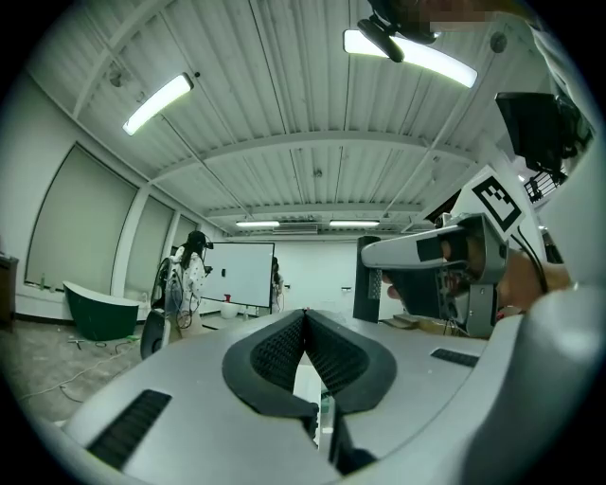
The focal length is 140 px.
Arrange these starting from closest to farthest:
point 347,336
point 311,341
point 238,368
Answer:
point 238,368 → point 347,336 → point 311,341

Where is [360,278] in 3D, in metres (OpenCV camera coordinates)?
(0.068, 0.043, 0.165)

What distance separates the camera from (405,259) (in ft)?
0.437

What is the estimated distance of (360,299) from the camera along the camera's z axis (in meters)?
0.160

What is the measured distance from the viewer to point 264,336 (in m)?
0.069

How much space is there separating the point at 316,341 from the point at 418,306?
0.149 m

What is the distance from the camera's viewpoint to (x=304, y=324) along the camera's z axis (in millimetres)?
99

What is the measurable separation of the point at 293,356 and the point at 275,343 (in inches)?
1.13

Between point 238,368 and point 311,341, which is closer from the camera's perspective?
point 238,368

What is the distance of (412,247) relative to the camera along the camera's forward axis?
13.1 centimetres

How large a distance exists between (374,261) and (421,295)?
7.8 cm

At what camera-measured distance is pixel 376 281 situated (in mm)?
159

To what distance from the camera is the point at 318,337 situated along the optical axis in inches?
3.52

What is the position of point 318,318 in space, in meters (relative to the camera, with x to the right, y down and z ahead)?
(0.010, 0.054, 0.093)

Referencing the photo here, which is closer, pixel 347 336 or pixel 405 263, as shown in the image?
pixel 347 336

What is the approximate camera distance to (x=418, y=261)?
12.4 cm

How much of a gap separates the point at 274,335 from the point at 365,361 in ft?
0.165

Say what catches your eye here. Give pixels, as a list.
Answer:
- green tub (96, 314)
